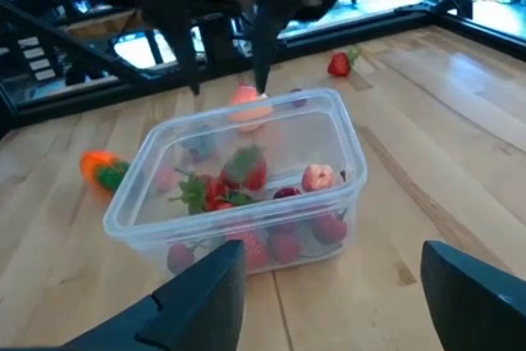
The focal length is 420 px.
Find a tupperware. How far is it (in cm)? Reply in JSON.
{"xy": [297, 124], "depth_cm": 37.4}
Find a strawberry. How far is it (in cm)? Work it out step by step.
Location: (283, 244)
Opposite edges: (268, 248), (300, 248)
Span in the image = 300 − 268 = 32 px
Physical span ≈ 2.1 cm
Depth = focal length × physical span ÷ span in the image = 420 × 2.1 ÷ 32 = 27.6 cm
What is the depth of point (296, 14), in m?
0.344
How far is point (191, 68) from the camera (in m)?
0.316
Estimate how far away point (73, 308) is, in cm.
29.9
